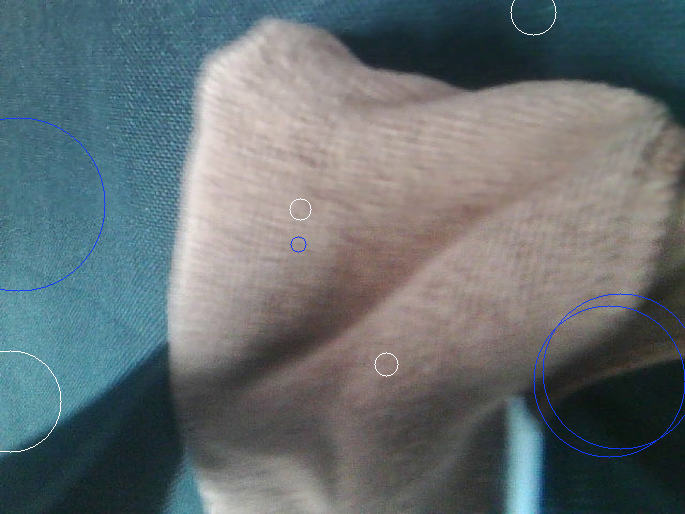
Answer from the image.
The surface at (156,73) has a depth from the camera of 0.137 meters.
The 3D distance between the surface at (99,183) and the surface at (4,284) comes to 0.054 meters.
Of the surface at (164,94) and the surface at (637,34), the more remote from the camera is the surface at (164,94).
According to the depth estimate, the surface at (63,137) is 0.156 meters from the camera.
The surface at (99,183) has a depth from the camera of 0.155 meters.
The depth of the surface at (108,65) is 0.143 meters.
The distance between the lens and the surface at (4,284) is 0.184 meters.
